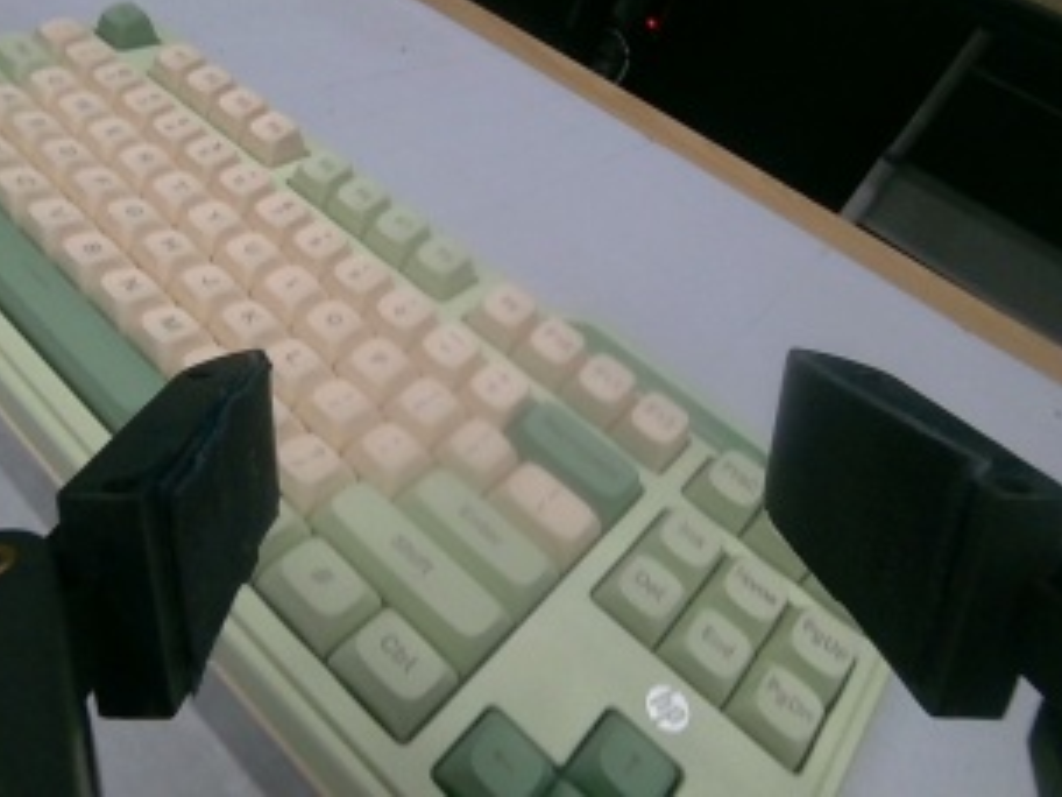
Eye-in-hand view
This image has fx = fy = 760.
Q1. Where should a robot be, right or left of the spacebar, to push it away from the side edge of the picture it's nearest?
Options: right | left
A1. left

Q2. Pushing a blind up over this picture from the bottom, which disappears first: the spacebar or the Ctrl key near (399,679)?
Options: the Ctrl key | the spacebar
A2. the Ctrl key

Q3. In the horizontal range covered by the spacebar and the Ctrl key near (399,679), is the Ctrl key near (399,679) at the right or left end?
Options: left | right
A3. right

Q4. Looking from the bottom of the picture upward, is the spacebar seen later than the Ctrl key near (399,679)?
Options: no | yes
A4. yes

